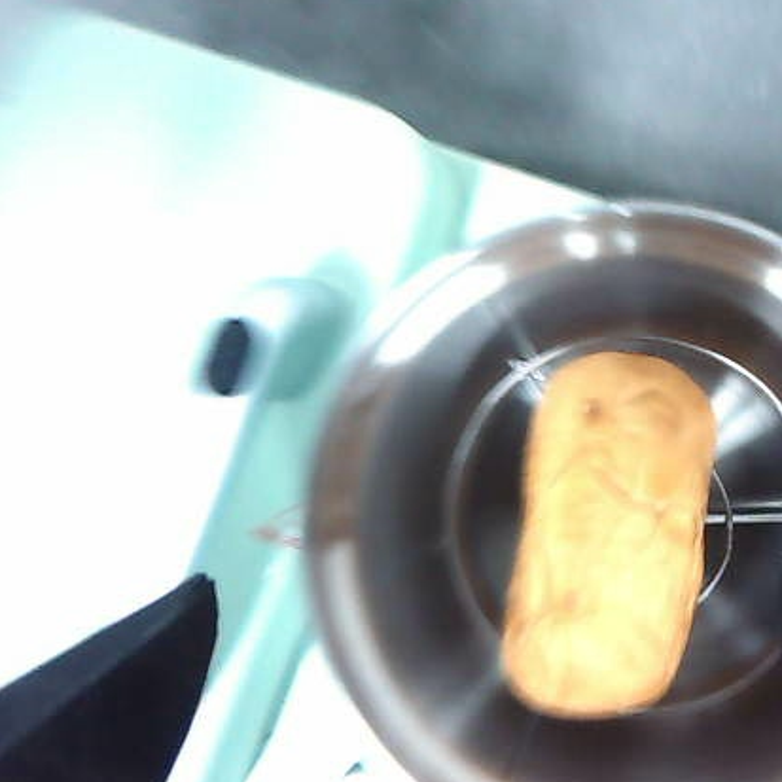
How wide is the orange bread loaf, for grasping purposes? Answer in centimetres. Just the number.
4.2
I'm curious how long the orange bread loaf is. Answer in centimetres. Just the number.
8.7
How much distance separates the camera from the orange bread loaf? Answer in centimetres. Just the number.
19.7
